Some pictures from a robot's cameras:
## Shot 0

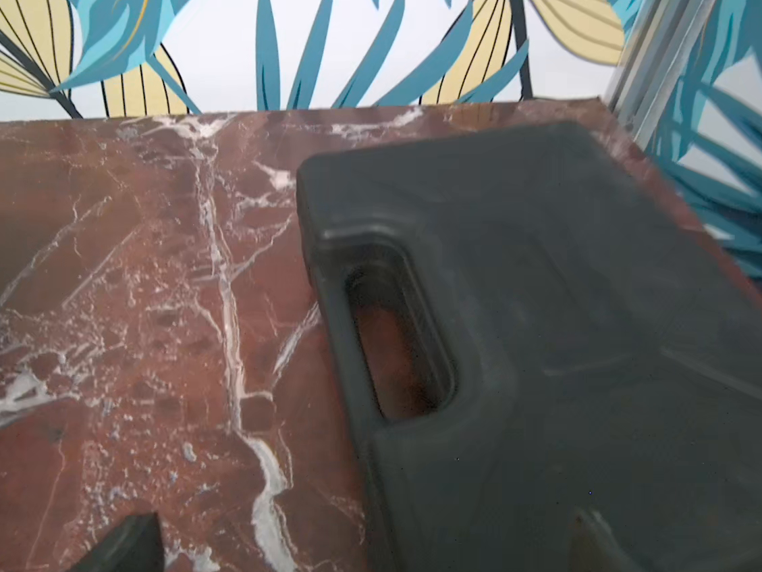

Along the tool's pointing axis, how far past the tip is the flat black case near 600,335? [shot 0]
94 mm in the pointing direction.
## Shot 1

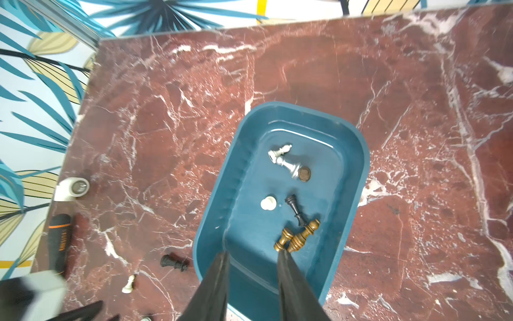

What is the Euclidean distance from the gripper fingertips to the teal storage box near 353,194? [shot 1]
Estimated at 157 mm.
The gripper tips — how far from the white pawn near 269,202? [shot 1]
Something like 178 mm.
